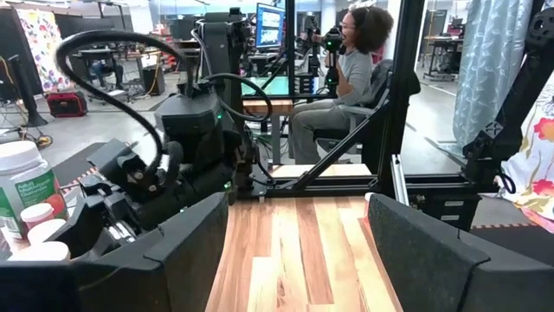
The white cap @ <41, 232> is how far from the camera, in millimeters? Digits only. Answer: 293
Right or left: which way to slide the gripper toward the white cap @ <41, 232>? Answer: left
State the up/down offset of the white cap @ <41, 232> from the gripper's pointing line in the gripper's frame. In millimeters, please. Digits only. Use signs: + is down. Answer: +119
